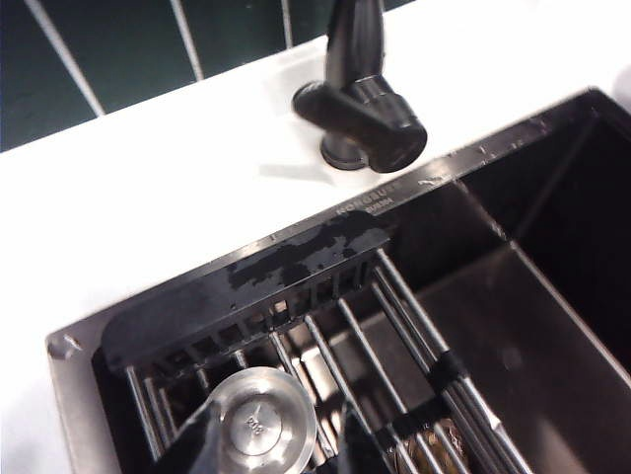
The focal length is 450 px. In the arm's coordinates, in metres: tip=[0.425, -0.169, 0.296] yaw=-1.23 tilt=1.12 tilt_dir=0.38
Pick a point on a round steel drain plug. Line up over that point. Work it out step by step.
Round steel drain plug: at (258, 426)
Spot straight below the gripper: below the image
Gap right in the image ≈ -0.053 m
Gap up in the image ≈ 0.051 m
Image right, in the arm's axes = (cos(yaw), sin(yaw)) = (cos(-1.23), sin(-1.23)) = (0.334, -0.942)
Image up, in the arm's axes = (-sin(yaw), cos(yaw)) = (0.942, 0.334)
Move = gap right × image right + gap up × image up = -0.053 × (0.334, -0.942) + 0.051 × (0.942, 0.334) = (0.030, 0.067) m
Goal = tip + move = (0.425, -0.169) + (0.030, 0.067) = (0.455, -0.102) m
Length of the move = √(0.030² + 0.067²) = 0.073 m
Lined up before the move (within 0.02 m)? 0.073 ≥ 0.02, so no
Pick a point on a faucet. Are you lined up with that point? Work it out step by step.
Faucet: at (360, 110)
Spot straight below the gripper: below the image
Gap right in the image ≈ 0.022 m
Gap up in the image ≈ 0.176 m
Image right, in the arm's axes = (cos(yaw), sin(yaw)) = (cos(-1.23), sin(-1.23)) = (0.334, -0.942)
Image up, in the arm's axes = (-sin(yaw), cos(yaw)) = (0.942, 0.334)
Move = gap right × image right + gap up × image up = 0.022 × (0.334, -0.942) + 0.176 × (0.942, 0.334) = (0.173, 0.038) m
Goal = tip + move = (0.425, -0.169) + (0.173, 0.038) = (0.598, -0.131) m
Length of the move = √(0.173² + 0.038²) = 0.177 m
Lined up (within 0.02 m)? 0.177 ≥ 0.02, so no
